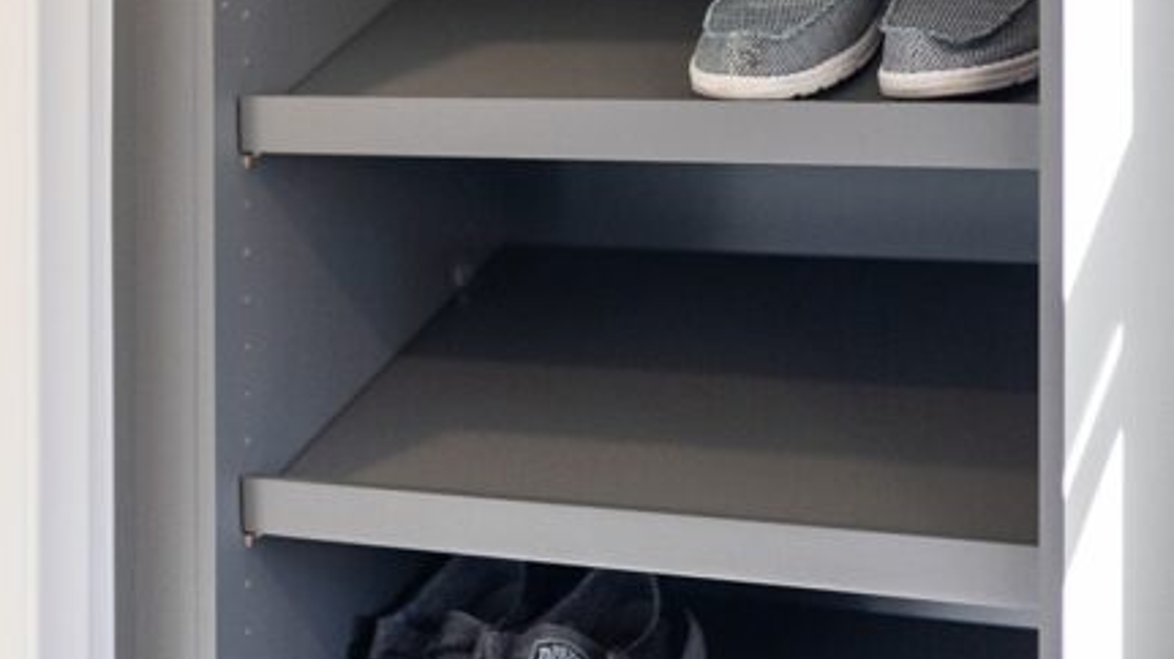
From where the picture was taken, the gray metal shelf located at (600, 69) is about 2.12 m away.
